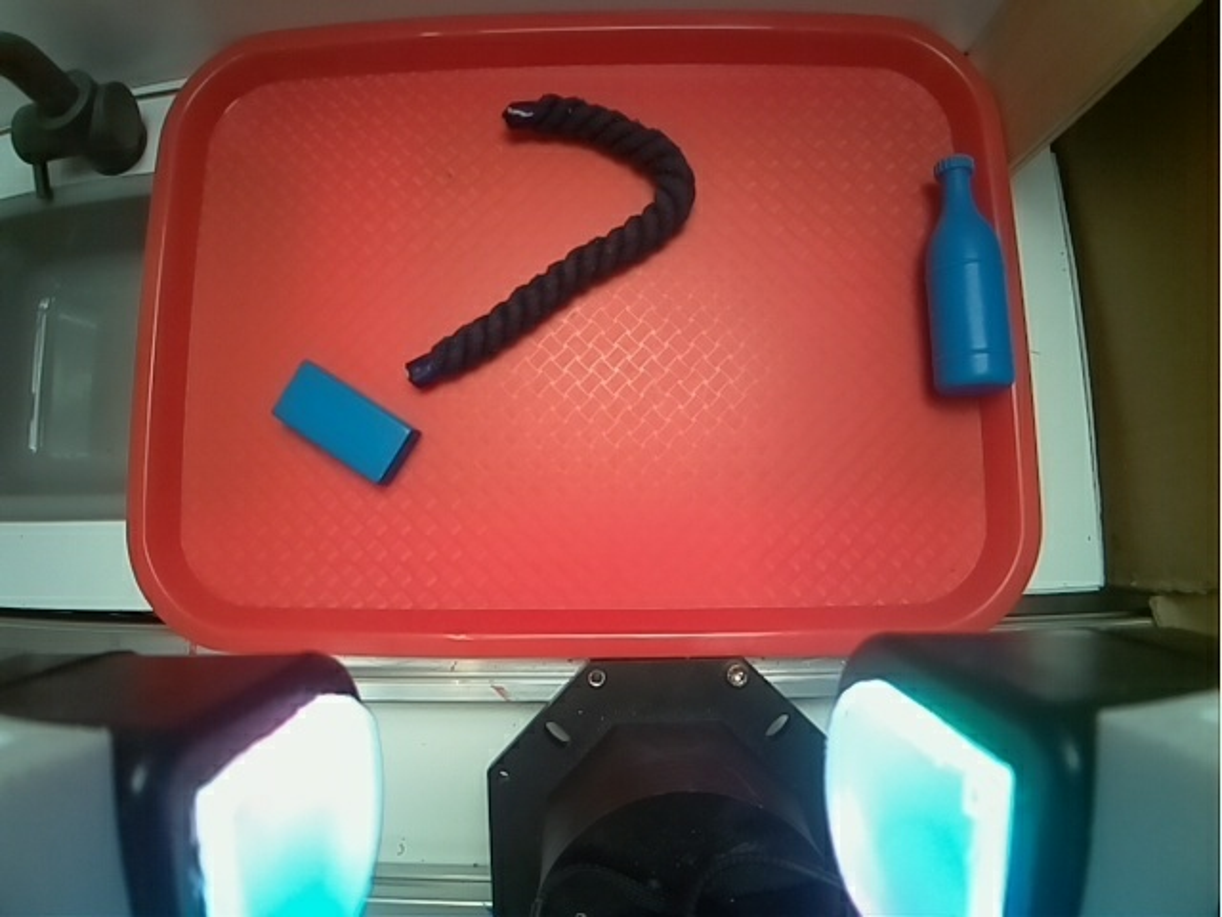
(1) Report the point-to-point distance between the blue bottle toy at (967,287) and the red tray at (573,574). Use centimetres.
Solution: I get 22.6 cm.
(2) Give me the width of the blue bottle toy, please. Use centimetres.
Solution: It's about 3.5 cm across.
(3) real length of the blue block in centimetres?
Solution: It's about 6.5 cm long.
(4) If you measured straight from the blue block at (344,421) to the grey faucet at (58,115) with a ruler, what would you get in centimetres?
Solution: About 22.4 cm, straight-line.
(5) Let me know the depth of the grey faucet. Use centimetres.
Solution: 29.0 cm from the camera.
(6) Does the width of the blue block exceed 1 cm?
Solution: Yep
